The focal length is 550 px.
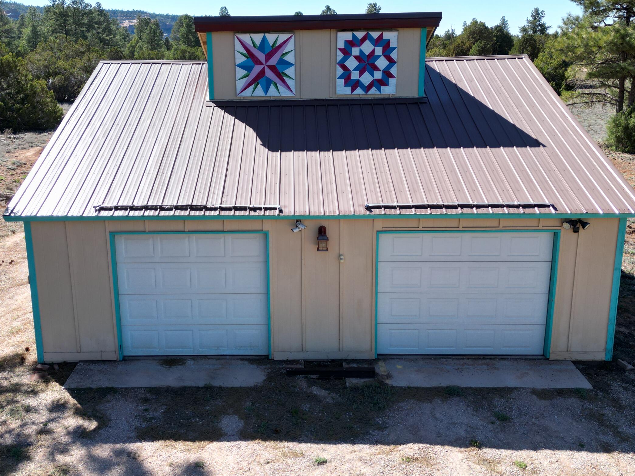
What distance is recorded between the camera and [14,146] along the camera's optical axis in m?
23.9

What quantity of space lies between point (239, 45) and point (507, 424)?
25.0ft

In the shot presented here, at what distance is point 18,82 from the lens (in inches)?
1046

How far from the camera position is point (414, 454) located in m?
6.75

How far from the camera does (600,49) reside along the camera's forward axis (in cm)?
2343

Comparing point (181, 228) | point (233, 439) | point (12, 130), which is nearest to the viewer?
point (233, 439)

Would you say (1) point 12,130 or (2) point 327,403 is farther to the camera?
(1) point 12,130

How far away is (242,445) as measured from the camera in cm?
680

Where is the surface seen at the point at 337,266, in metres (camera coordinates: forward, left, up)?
(8.44, -0.29, -0.43)

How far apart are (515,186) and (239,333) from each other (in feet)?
16.0

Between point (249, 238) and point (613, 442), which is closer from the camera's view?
point (613, 442)

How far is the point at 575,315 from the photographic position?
880cm

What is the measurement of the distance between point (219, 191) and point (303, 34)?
362cm

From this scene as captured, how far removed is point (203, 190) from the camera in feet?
27.3

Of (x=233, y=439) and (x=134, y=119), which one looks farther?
(x=134, y=119)

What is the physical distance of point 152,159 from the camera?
29.1 ft

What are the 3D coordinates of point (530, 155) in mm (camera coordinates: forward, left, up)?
(9165, -3482, 1362)

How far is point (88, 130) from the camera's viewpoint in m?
9.41

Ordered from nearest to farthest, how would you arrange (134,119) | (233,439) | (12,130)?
(233,439) → (134,119) → (12,130)

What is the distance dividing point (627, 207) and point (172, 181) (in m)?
6.78

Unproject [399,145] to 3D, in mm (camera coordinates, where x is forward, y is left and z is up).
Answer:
(9321, -1381, 1583)

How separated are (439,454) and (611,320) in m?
3.92

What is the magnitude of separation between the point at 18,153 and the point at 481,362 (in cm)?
2166
